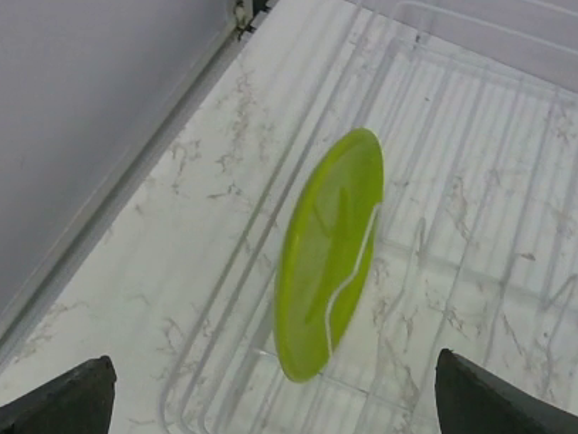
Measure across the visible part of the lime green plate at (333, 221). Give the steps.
True size ≈ 14.2 cm
Edge pixels: (291, 379), (362, 129)
Size in the image = √((362 - 291)² + (379 - 129)²) = 260 px
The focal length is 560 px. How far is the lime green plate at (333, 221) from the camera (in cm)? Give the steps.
Depth = focal length · true size / size in the image = 560 · 14.2 / 260 = 30.6 cm
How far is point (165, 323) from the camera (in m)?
0.394
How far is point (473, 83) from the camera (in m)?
0.479
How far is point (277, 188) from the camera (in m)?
0.437
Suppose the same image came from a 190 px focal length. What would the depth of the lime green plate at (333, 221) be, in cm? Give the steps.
Depth = focal length · true size / size in the image = 190 · 14.2 / 260 = 10.4 cm
